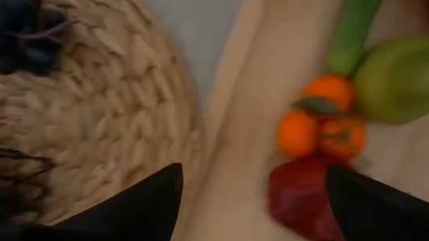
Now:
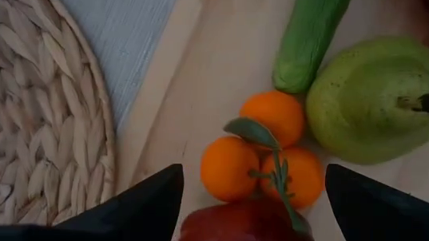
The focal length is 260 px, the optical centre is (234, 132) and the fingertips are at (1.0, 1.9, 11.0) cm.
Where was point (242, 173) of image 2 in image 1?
[311, 136]
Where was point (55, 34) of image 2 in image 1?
[145, 35]
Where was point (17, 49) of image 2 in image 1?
[114, 48]
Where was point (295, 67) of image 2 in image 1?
[346, 58]
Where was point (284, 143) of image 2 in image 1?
[340, 112]
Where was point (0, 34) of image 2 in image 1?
[97, 36]
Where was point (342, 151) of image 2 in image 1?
[384, 115]
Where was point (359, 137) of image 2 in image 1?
[400, 105]
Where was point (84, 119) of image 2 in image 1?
[175, 103]
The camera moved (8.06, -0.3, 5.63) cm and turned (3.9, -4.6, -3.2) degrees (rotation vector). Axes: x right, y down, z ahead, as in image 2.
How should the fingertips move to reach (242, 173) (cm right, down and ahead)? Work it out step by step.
In image 1: (311, 136)
Lens distortion: small
With the camera's turn undone = (311, 136) rotated by (-3.9, 4.6, 3.2) degrees = (334, 159)
Shift in x = 334 − 242 = 92 px
Pixels from centre = 334 − 234 = 100 px
Depth = (focal length × move right − pixels from centre × move ahead) / shift = (260 × 8.06 − 100 × 5.63) / 92 = (2095.6 − 563) / 92 = 1532.6 / 92 = 16.7 cm
Right of the camera = (x − centre x) × depth / focal length = (242 − 234) × 16.7 / 260 = 0.5 cm
Down from the camera = (y − centre y) × depth / focal length = (173 − 132) × 16.7 / 260 = 2.6 cm
Offset = (right, down, depth) − fingertips = (0.5, 2.6, 16.7) − (1.0, 1.9, 11.0) = (-0.5, 0.7, 5.7) cm
Is that point where the fingertips would close? no
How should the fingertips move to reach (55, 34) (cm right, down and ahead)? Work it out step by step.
In image 1: (145, 35)
Lens distortion: small
With the camera's turn undone = (145, 35) rotated by (-3.9, 4.6, 3.2) degrees = (174, 53)
Shift in x = 174 − 55 = 119 px
Pixels from centre = 174 − 234 = -60 px
Depth = (focal length × move right − pixels from centre × move ahead) / shift = (260 × 8.06 − (-60) × 5.63) / 119 = (2095.6 − (-337.8)) / 119 = 2433.4 / 119 = 20.4 cm
Right of the camera ≈ -14.2 cm
Down from the camera ≈ -7.8 cm
Offset = (right, down, depth) − fingertips = (-14.2, -7.8, 20.4) − (1.0, 1.9, 11.0) = (-15.2, -9.7, 9.4) cm
Is that point where the fingertips would close? no
